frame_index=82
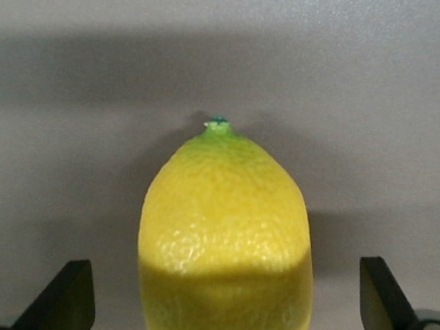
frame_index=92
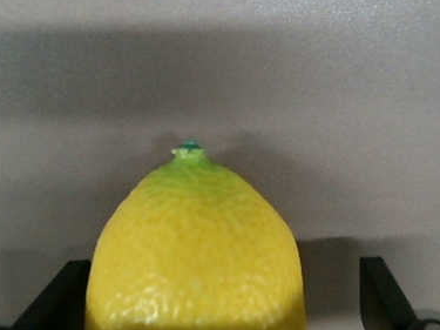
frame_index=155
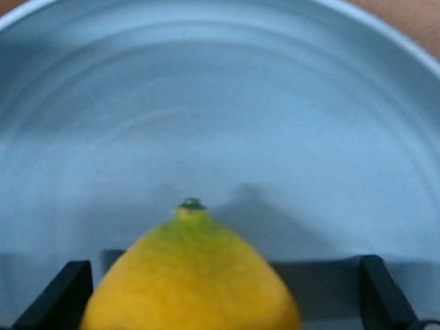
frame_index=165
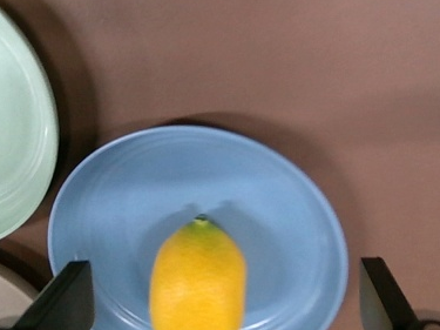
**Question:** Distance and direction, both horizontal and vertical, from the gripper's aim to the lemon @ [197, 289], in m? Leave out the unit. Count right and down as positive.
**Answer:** [-0.023, +0.061]

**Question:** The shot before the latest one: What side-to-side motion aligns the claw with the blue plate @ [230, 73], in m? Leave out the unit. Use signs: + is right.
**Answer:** +0.003

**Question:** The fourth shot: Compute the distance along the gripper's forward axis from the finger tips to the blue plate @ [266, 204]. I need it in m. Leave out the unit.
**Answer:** 0.132

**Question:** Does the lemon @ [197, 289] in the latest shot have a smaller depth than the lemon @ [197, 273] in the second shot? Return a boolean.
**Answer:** False

